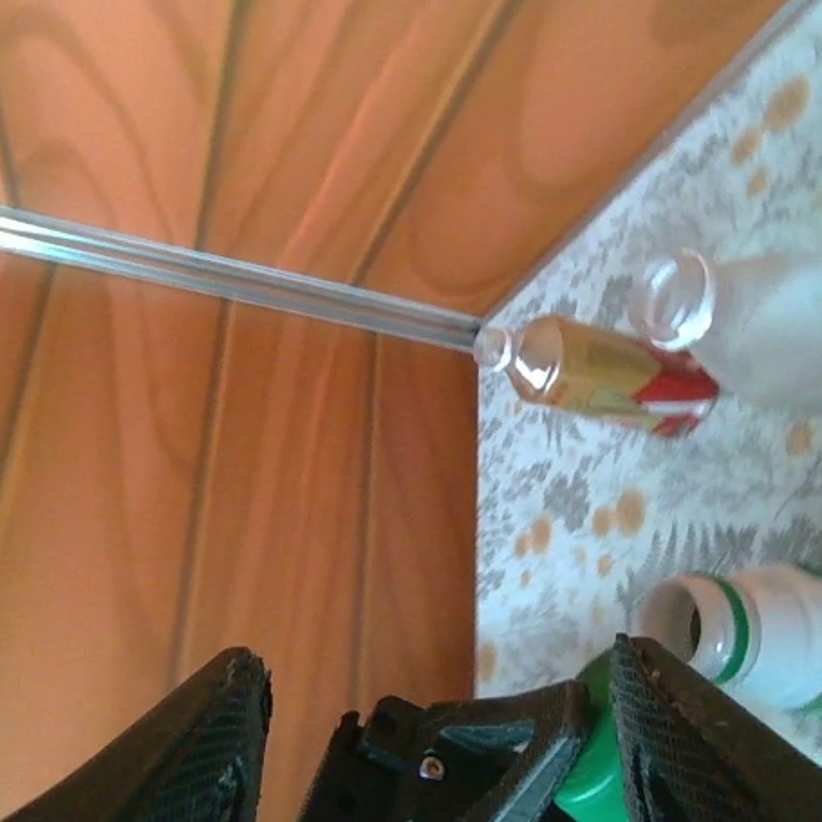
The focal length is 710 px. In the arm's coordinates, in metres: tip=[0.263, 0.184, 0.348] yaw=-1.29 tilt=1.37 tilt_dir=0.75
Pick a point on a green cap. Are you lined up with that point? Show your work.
Green cap: pixel (591, 795)
Where the gripper would land, going straight down: right of the image
Offset right in the image ≈ -0.047 m
Offset up in the image ≈ -0.007 m
Image right, in the arm's axes = (cos(yaw), sin(yaw)) = (cos(-1.29), sin(-1.29)) = (0.277, -0.961)
Image up, in the arm's axes = (-sin(yaw), cos(yaw)) = (0.961, 0.277)
Move = offset right · image right + offset up · image up = -0.047 · (0.277, -0.961) + (-0.007) · (0.961, 0.277) = (-0.020, 0.043) m
New position = tip + move = (0.263, 0.184) + (-0.020, 0.043) = (0.243, 0.227) m
Length of the move = √((-0.020)² + 0.043²) = 0.047 m
Lined up (within 0.02 m)? 0.047 ≥ 0.02, so no
